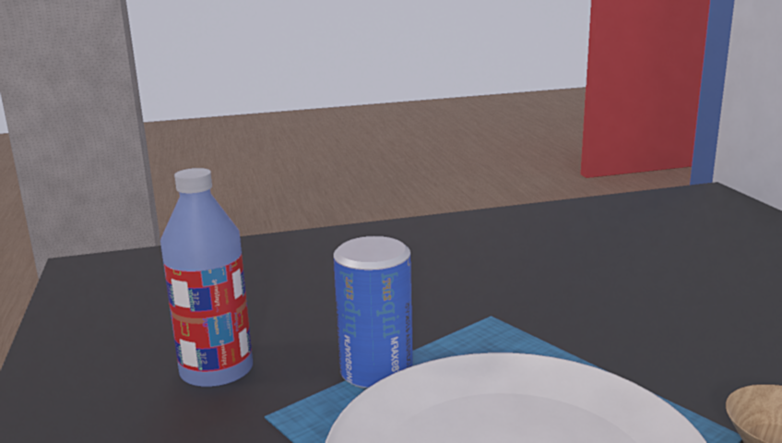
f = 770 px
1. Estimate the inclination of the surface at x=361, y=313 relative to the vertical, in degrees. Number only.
0
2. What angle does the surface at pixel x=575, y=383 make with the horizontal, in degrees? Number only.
24
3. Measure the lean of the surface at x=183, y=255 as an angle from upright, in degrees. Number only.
1
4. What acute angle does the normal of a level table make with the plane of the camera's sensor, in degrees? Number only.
20
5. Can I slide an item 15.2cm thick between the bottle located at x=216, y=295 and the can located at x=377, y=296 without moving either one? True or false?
False.
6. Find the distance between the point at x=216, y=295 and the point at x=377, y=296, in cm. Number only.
14.2
